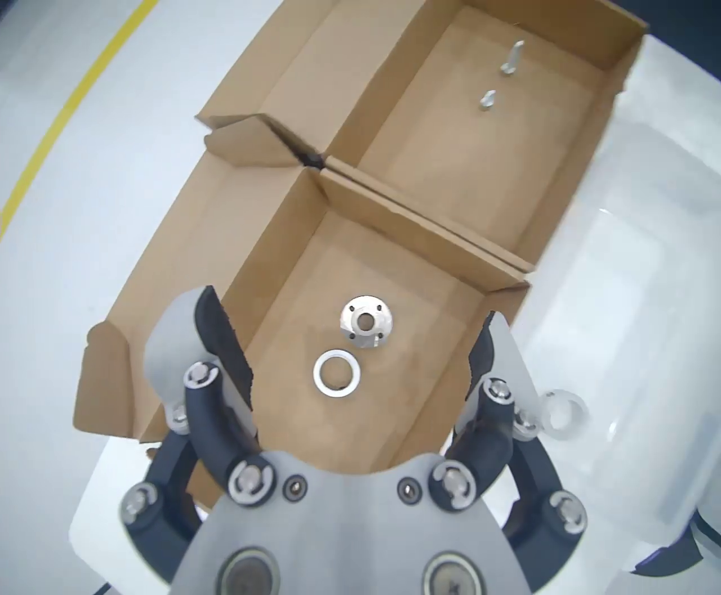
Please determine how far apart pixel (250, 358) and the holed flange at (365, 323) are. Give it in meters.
0.137 meters
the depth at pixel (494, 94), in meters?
Looks like 0.288 meters.
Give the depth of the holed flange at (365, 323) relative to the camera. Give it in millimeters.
Around 290 millimeters.
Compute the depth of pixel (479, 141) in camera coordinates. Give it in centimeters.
The camera is 30.3 centimeters from pixel (479, 141).
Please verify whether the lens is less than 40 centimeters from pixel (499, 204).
Yes
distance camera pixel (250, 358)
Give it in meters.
Depth: 0.304 meters.
